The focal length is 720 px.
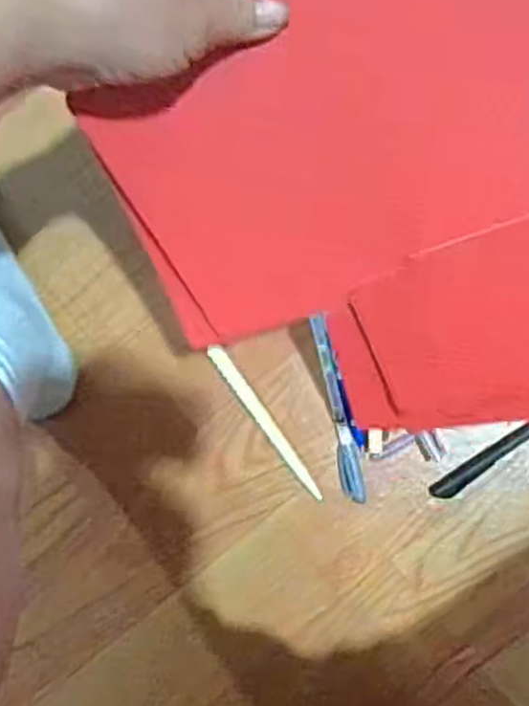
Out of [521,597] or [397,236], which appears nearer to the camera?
[397,236]

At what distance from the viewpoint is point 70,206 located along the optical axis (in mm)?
535

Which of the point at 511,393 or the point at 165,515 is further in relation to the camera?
the point at 165,515

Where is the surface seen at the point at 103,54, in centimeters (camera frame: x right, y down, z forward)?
(-5.7, -10.8, 28.8)

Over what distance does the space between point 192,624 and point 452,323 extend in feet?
0.95

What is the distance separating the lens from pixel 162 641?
51.3 cm

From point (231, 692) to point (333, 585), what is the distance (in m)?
0.11

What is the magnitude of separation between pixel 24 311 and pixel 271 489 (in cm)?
20.2

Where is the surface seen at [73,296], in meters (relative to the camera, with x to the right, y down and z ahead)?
(-0.132, -0.037, 0.537)

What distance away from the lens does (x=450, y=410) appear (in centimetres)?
43.6

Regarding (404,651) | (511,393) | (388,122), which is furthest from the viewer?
(404,651)

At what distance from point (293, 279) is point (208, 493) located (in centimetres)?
18.8

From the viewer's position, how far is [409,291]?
0.40 metres

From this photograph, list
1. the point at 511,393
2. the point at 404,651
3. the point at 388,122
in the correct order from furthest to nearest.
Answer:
the point at 404,651, the point at 511,393, the point at 388,122

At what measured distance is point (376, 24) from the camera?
0.36m

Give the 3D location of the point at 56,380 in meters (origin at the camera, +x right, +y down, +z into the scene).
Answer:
(-0.129, 0.020, 0.474)

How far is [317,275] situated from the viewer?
412mm

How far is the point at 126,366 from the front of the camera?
532 mm

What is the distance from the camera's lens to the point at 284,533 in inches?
20.32

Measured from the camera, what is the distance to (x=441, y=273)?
1.291 ft

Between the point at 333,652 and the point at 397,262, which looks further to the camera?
the point at 333,652

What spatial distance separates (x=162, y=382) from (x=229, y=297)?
13.2 cm

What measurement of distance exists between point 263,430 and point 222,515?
6.9cm
